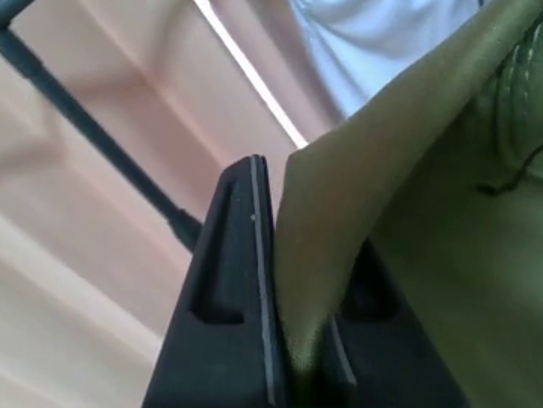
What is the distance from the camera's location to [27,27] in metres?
0.571

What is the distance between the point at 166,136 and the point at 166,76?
3.63 inches

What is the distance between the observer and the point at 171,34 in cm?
62.0

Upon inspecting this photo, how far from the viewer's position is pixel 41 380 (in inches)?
35.42

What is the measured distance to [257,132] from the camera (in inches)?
28.35

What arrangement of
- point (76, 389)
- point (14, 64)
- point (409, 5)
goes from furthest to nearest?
1. point (76, 389)
2. point (409, 5)
3. point (14, 64)

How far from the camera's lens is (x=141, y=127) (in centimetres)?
69.5

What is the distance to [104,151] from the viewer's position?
487 millimetres

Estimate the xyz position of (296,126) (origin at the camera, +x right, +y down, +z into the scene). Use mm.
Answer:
(33, -112, 713)

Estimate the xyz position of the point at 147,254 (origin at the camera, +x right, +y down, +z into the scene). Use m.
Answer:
(-0.213, 0.085, 0.832)

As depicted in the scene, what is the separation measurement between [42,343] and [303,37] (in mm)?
698

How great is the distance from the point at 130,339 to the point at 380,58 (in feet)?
2.200

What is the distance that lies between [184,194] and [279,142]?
0.169 m

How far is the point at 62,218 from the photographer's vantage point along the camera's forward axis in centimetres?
72.1

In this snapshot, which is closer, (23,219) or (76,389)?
(23,219)

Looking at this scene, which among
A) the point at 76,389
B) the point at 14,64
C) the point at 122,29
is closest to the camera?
the point at 14,64

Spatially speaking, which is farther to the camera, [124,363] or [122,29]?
[124,363]

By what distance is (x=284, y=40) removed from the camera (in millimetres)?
638

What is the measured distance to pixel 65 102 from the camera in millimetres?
446

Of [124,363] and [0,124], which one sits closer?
[0,124]

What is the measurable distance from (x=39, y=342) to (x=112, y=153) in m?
0.556

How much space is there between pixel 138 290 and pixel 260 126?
1.169 ft

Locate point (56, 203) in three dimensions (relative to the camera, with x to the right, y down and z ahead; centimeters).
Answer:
(-31.8, -0.1, 71.0)
